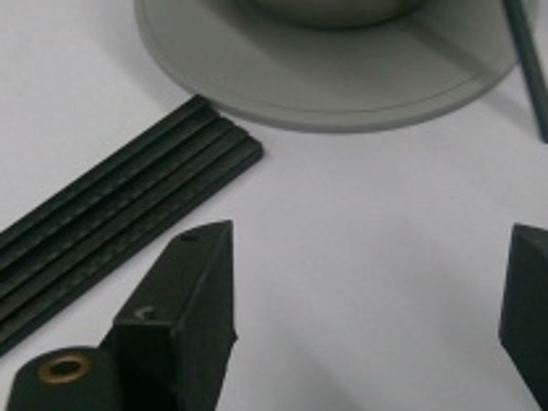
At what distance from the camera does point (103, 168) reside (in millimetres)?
183

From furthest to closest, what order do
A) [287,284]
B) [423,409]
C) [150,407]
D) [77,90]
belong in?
[77,90] > [287,284] > [423,409] > [150,407]

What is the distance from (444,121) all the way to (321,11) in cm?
5.7

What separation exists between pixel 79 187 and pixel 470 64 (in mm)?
138

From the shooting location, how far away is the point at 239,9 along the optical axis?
22.1 centimetres

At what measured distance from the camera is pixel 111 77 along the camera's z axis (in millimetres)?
211

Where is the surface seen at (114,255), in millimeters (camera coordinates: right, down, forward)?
(-45, 14, 166)

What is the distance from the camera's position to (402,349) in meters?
0.148

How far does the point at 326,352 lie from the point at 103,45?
0.145 m

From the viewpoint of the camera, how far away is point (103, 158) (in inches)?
7.50

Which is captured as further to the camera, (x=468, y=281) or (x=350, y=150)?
(x=350, y=150)

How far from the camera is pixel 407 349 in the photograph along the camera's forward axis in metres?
0.148

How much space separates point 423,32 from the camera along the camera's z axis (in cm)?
20.9

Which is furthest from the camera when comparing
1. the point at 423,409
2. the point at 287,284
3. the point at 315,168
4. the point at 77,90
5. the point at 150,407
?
the point at 77,90

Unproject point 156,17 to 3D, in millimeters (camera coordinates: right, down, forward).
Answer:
(-44, -72, 223)

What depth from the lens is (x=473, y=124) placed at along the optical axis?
0.622 ft

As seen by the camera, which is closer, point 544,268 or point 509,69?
point 544,268

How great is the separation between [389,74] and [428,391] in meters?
0.110

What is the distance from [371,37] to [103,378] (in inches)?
6.85

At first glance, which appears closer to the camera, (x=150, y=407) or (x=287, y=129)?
(x=150, y=407)

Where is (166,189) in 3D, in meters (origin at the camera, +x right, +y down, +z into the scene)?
(-0.032, -0.005, 0.177)

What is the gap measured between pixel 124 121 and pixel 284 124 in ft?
0.180

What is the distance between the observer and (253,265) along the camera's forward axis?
0.165m
